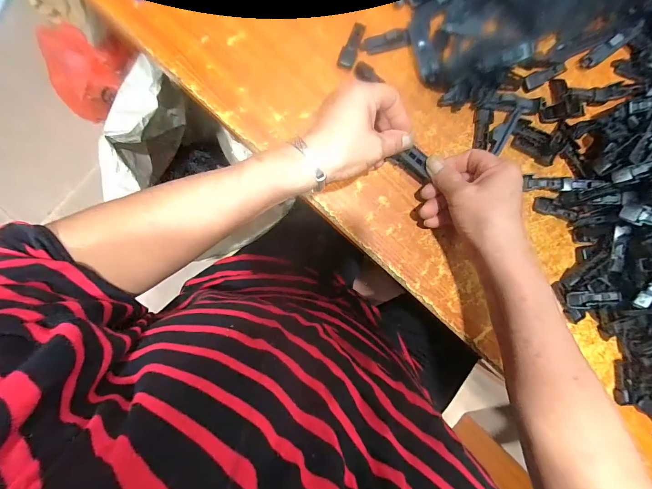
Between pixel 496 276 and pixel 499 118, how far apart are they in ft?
0.669

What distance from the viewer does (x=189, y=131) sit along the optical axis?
0.792m

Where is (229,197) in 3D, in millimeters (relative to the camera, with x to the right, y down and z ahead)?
(-76, -37, 258)

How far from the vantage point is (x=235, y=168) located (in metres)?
0.260

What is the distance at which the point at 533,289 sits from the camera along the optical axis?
0.261 m

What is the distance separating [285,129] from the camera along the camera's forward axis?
13.72 inches

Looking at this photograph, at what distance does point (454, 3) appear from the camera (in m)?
0.350

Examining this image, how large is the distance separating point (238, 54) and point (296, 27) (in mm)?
68

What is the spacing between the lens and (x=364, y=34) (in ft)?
1.162

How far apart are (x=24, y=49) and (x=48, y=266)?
1141 millimetres

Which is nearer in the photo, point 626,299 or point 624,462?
point 624,462

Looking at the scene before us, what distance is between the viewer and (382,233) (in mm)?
355

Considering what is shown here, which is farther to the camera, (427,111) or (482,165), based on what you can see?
(427,111)

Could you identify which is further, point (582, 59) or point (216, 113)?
point (582, 59)

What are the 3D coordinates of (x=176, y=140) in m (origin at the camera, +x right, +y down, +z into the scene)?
(-0.320, -0.222, 0.701)

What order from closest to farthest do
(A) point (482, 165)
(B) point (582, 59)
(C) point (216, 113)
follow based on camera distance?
(A) point (482, 165) < (C) point (216, 113) < (B) point (582, 59)

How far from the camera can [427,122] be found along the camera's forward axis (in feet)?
1.188

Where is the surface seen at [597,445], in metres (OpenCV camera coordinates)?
(0.194, 0.144, 0.233)

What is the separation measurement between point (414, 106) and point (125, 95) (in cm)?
41.9

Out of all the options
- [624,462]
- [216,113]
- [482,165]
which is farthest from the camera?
[216,113]

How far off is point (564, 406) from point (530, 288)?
0.291 ft

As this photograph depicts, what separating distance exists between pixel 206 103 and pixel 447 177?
25.6cm

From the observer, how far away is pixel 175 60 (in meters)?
0.337
